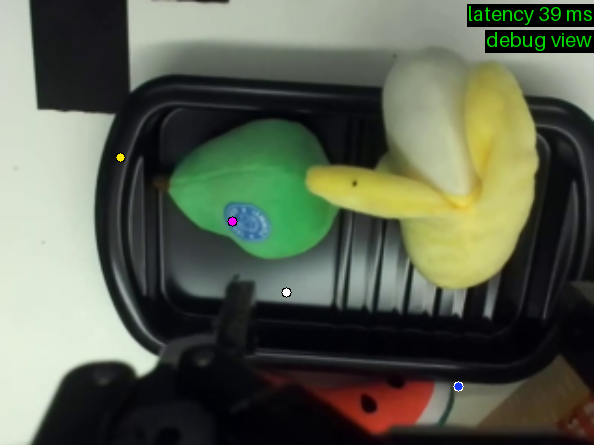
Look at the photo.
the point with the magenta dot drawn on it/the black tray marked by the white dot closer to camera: The point with the magenta dot drawn on it
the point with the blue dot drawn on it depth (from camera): 338 mm
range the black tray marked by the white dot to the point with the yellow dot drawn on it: 118 mm
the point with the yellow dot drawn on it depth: 280 mm
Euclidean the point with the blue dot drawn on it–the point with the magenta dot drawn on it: 180 mm
